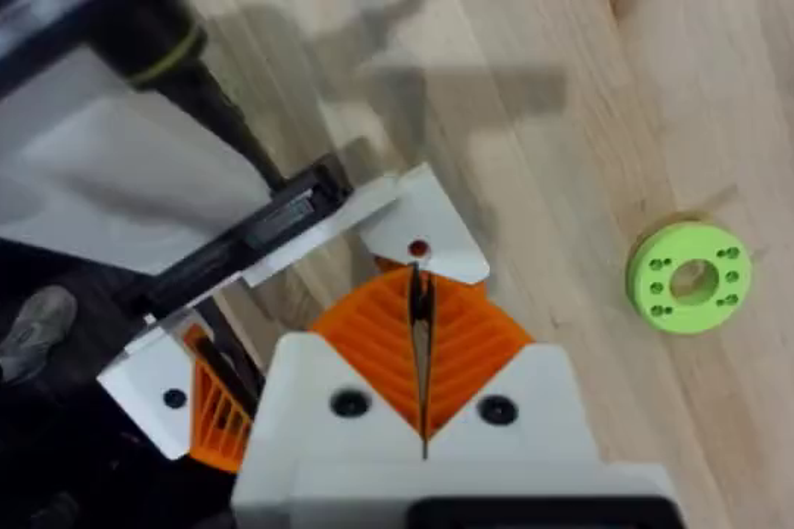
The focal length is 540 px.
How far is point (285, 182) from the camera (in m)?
0.211
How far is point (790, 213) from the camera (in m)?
0.419
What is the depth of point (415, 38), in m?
0.375
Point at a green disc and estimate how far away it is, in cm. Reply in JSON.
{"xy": [690, 265], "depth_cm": 42.6}
